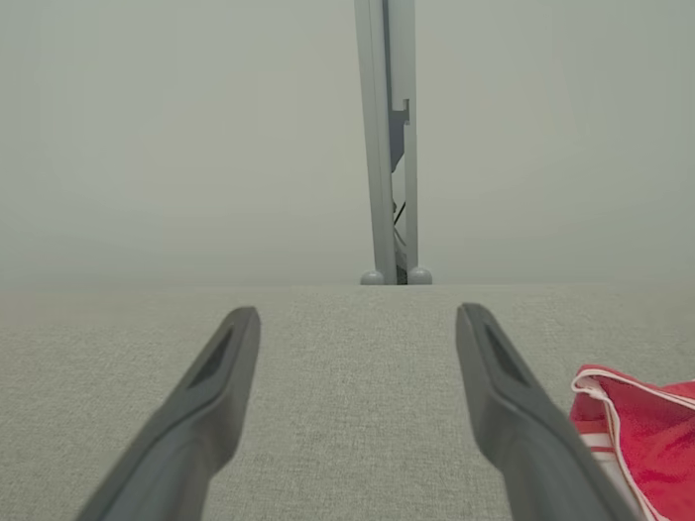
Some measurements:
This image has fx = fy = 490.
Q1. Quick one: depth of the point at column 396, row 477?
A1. 0.27 m

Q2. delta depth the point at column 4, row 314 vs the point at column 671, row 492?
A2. 0.30 m

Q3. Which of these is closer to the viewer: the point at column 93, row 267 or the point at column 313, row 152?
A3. The point at column 313, row 152

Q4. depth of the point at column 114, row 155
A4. 0.75 m

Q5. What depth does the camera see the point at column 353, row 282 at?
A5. 0.80 m

